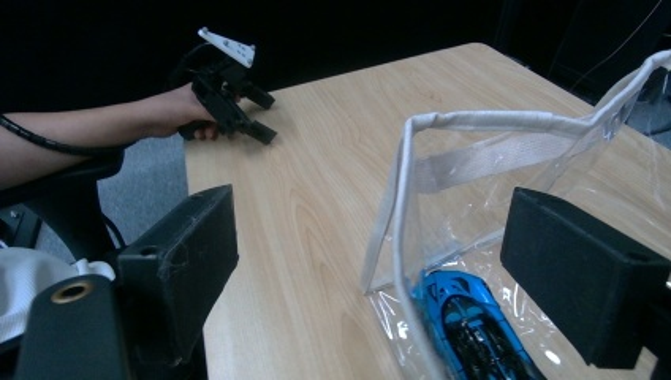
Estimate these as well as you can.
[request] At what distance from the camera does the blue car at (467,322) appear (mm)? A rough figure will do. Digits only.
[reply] 280
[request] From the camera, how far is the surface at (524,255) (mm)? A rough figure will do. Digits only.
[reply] 91
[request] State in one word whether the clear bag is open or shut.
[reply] Open
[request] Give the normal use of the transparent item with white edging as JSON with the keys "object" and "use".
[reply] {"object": "clear bag", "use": "holding and carrying things"}
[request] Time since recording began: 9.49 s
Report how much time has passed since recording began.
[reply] 9.49 s
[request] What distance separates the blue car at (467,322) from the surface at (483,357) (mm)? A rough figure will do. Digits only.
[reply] 29
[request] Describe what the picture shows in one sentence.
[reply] A gripper's dark jaws are over a wooden table where a clear bag with white edging holds a blue toy car, while a person's arm with a black device on the hand rests at the far left.
